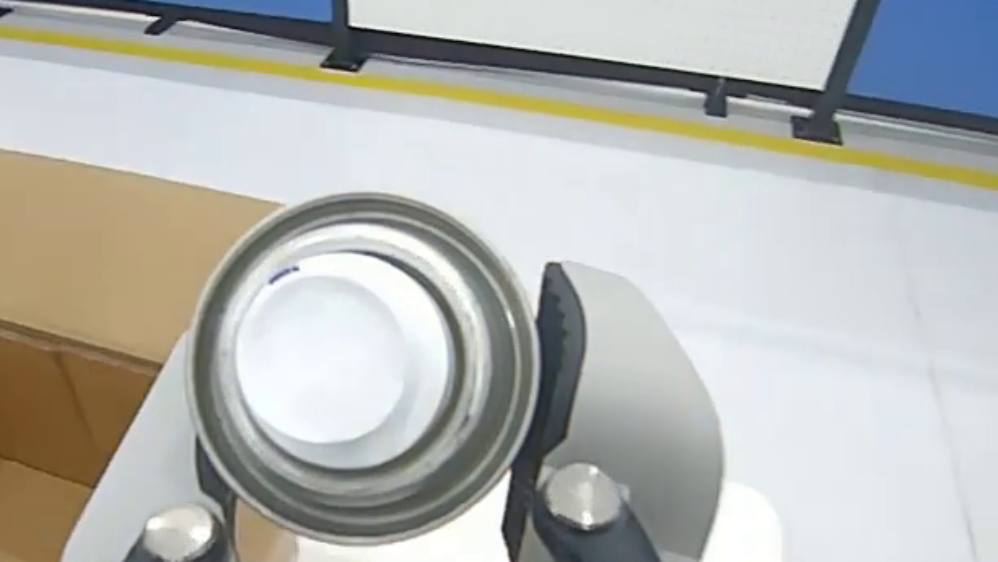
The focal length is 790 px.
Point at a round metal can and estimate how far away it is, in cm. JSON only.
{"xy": [360, 339], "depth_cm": 8.9}
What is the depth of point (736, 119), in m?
2.255
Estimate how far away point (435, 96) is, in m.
2.322
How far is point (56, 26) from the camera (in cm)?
259.2
